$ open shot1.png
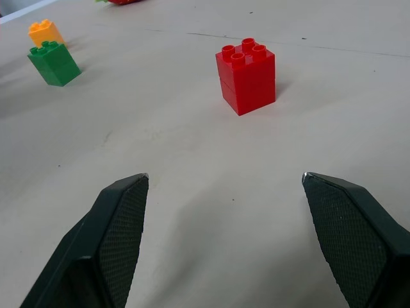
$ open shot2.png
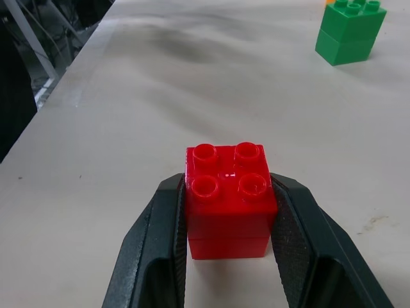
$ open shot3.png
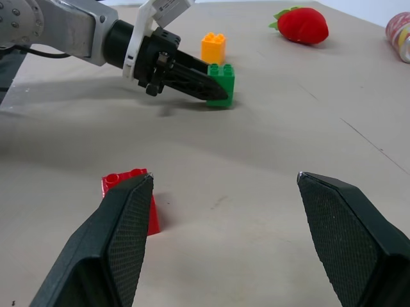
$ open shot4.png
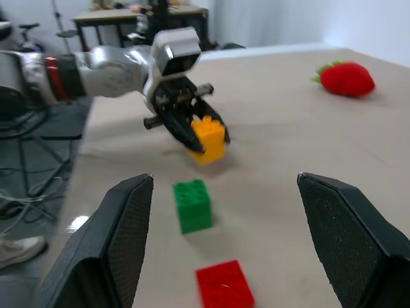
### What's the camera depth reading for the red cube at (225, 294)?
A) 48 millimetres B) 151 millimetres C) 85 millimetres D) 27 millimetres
B) 151 millimetres

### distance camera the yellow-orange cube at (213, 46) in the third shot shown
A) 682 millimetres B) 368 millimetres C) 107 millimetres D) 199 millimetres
B) 368 millimetres

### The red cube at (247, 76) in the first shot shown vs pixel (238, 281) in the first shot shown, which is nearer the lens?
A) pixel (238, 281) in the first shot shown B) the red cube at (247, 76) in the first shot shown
A) pixel (238, 281) in the first shot shown

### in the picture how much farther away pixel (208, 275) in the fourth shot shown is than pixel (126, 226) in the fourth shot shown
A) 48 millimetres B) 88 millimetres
B) 88 millimetres

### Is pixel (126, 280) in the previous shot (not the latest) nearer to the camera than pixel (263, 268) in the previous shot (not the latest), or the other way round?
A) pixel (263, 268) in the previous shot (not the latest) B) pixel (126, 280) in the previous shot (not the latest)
B) pixel (126, 280) in the previous shot (not the latest)

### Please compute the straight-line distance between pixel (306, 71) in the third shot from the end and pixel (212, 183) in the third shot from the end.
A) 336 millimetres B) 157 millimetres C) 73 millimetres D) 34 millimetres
B) 157 millimetres

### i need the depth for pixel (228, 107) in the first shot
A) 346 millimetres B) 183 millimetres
B) 183 millimetres

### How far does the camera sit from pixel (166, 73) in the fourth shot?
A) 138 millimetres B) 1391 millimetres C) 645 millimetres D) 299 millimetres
D) 299 millimetres

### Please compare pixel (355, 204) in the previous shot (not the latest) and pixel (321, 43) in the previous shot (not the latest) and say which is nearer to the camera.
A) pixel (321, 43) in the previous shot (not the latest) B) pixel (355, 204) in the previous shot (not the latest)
B) pixel (355, 204) in the previous shot (not the latest)

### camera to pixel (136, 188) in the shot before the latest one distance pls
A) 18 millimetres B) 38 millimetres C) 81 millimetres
C) 81 millimetres

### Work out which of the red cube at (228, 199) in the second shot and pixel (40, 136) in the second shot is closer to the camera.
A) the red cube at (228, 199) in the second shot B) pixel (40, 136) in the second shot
A) the red cube at (228, 199) in the second shot

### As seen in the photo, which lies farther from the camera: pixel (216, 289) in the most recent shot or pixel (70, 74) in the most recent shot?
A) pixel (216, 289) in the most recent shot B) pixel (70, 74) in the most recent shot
B) pixel (70, 74) in the most recent shot

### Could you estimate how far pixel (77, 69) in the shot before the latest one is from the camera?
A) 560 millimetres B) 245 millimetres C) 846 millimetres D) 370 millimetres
D) 370 millimetres

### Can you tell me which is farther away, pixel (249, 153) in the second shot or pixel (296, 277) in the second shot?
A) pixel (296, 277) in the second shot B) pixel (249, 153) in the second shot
B) pixel (249, 153) in the second shot

